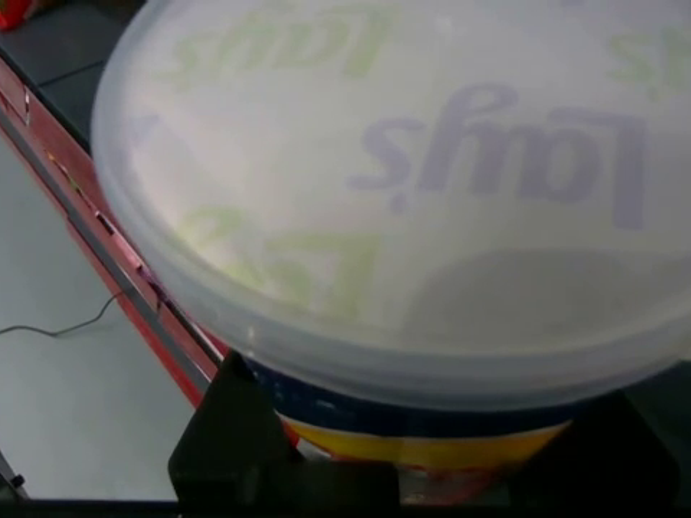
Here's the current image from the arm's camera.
- how far is pixel x=59, y=350 from pixel x=15, y=274 in real life
(in meters)
- around 0.33 m
- Estimate depth: pixel x=45, y=206. (in meters)
- around 1.58 m
- What distance is pixel x=15, y=274 from the camera at? (in meters)
- around 1.44 m
- How far does the camera sit from pixel x=13, y=58? (in meters)
- around 0.56 m
- Estimate how far from the lens pixel x=7, y=321 is. (in meters)
- around 1.36 m
- Depth of pixel x=91, y=383 from the viewer? (in meters)
- around 1.24 m
- At what distance from the camera does pixel x=113, y=356 appear? (in meters)
- around 1.27 m
- Can you measure pixel x=45, y=206 to pixel x=7, y=321? (in meters)
- around 0.42 m
